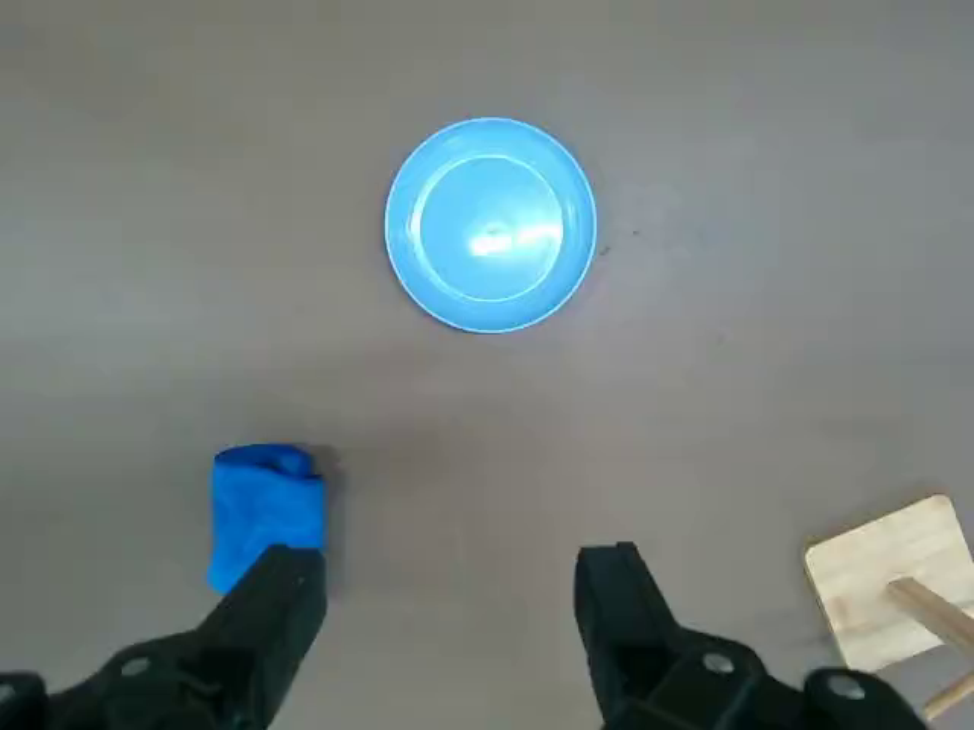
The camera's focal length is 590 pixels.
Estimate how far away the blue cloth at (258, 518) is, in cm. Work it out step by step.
Actual span: about 10.8 cm
Opposite edges: (213, 518), (324, 518)
Span in the image = 324 - 213 = 111 px
Depth = focal length * actual span / span in the image = 590 * 10.8 / 111 = 57.4 cm
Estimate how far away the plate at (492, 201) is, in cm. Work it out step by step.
Actual span: about 19.8 cm
Opposite edges: (490, 117), (490, 332)
Span in the image = 332 - 117 = 215 px
Depth = focal length * actual span / span in the image = 590 * 19.8 / 215 = 54.3 cm
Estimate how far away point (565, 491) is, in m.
0.61
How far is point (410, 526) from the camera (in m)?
0.61
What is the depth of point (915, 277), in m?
0.58
